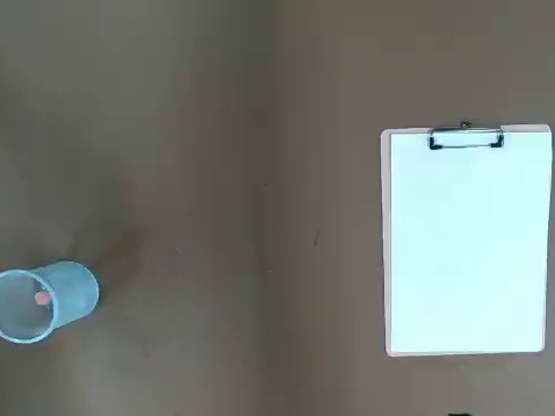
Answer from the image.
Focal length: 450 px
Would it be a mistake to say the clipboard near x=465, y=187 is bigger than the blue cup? no
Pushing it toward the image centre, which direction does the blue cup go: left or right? right
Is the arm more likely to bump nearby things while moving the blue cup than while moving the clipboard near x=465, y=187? no
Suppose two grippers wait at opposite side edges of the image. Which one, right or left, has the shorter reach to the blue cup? left
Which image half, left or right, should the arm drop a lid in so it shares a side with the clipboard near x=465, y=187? right
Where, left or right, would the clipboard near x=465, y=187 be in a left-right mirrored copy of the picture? left
